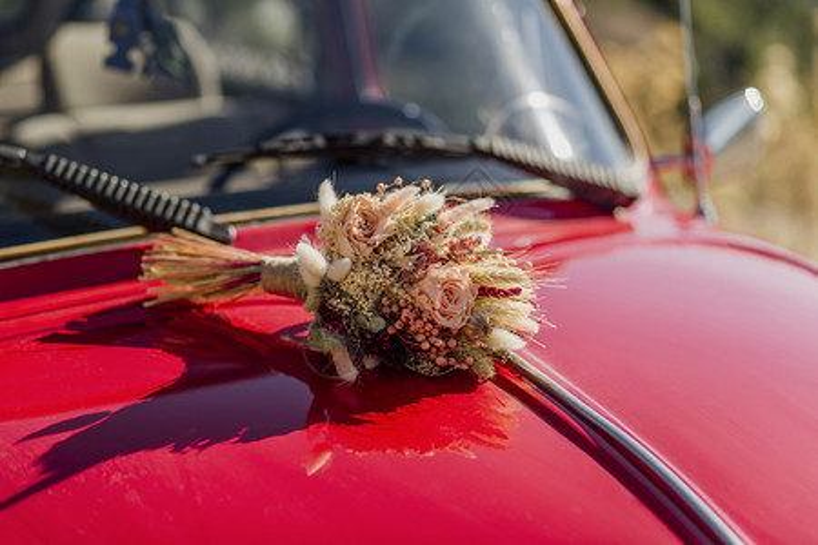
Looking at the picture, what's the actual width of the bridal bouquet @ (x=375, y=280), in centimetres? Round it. roughly 15 cm
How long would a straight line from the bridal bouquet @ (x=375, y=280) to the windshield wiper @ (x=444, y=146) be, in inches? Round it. roughly 15 in
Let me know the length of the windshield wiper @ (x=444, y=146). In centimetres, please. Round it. roughly 49 cm
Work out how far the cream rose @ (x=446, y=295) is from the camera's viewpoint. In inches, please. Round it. roughly 47 in
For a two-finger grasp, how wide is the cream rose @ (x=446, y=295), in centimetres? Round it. roughly 5 cm
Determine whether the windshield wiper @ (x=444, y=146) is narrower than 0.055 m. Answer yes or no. yes
